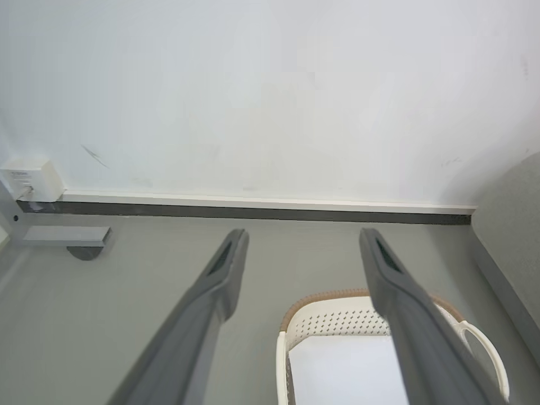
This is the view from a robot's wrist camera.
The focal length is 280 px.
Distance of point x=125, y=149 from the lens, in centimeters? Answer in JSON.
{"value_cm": 64.4}

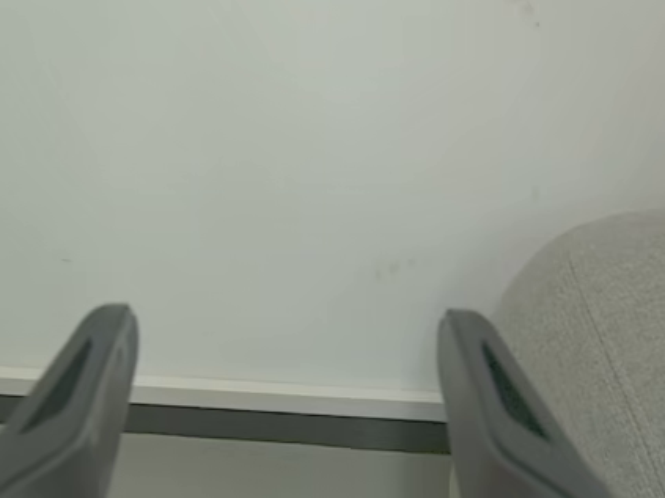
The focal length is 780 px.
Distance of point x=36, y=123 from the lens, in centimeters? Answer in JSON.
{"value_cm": 60.2}

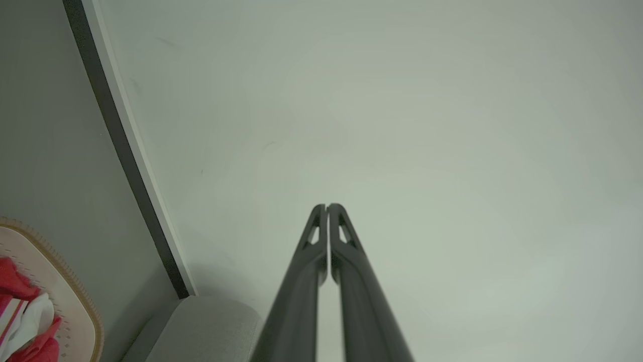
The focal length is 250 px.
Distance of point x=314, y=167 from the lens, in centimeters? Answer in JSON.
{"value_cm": 59.9}

